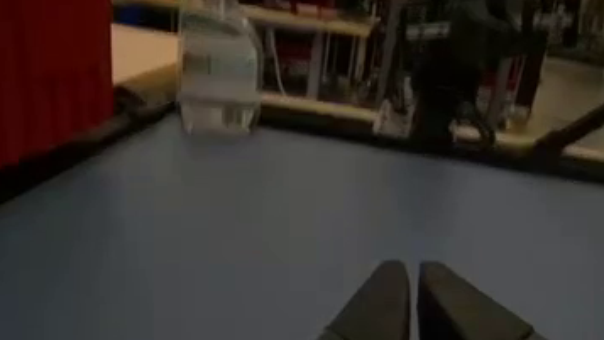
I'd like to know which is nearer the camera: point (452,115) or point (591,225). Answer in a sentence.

Pretty sure it's point (591,225).

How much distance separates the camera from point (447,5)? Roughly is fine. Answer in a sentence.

That's 546 millimeters.

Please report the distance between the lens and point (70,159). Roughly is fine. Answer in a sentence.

Point (70,159) sits about 589 millimeters away.

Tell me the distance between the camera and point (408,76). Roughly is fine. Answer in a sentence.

It's roughly 748 millimeters from the lens.

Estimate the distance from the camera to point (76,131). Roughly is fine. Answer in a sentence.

That's 597 millimeters.

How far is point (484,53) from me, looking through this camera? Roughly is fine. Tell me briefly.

Maybe 519 millimeters.

